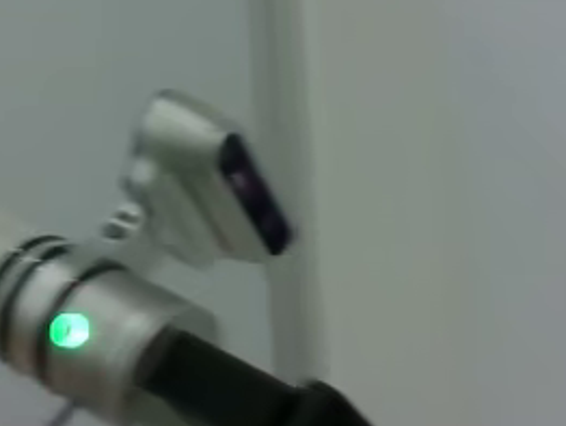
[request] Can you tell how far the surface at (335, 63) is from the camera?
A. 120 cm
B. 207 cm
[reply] A
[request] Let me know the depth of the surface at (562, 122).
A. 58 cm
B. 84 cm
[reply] B
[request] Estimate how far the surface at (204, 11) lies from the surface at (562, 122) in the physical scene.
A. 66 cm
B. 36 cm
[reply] A
